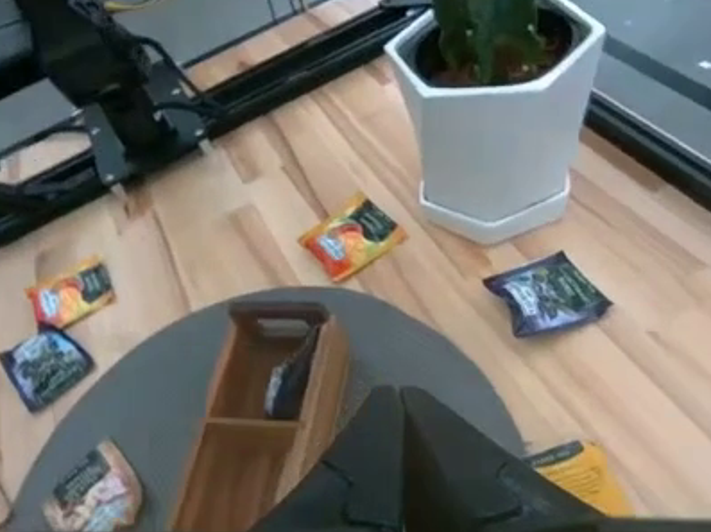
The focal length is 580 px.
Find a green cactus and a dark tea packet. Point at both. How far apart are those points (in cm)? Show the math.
Green cactus: pixel (495, 47), depth ~ 38.1 cm
Dark tea packet: pixel (547, 291), depth ~ 41.5 cm
Offset in the image plane ~ 16.6 cm
Depth offset = 41.5 - 38.1 = 3.4 cm
Distance = sqrt(offset in the image plane**2 + depth offset**2) = sqrt(16.6**2 + 3.4**2) = 16.9 cm
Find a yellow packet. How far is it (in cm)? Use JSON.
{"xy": [573, 463], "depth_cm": 34.2}
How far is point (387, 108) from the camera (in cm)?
61.1
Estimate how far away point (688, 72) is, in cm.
178.0
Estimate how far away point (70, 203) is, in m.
0.637
